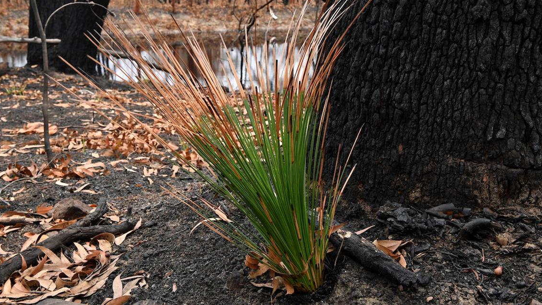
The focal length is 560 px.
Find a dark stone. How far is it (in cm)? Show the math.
Pixel: (70, 209)
Endpoints: (51, 211), (91, 207)
Size in the image = sqrt((91 - 51)**2 + (211 - 207)**2) = 40 px
Actual size ~ 15.4 cm
Depth = focal length * actual size / size in the image = 560 * 15.4 / 40 = 215.6 cm
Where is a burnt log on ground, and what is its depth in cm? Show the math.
Pixel: (372, 258)
Endpoints: (332, 233), (417, 284)
Size in the image = sqrt((417 - 332)**2 + (284 - 233)**2) = 99 px
Actual size ~ 27.3 cm
Depth = focal length * actual size / size in the image = 560 * 27.3 / 99 = 154.4 cm
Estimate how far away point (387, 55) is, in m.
1.739
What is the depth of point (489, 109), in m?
1.630
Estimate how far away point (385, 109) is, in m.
1.753
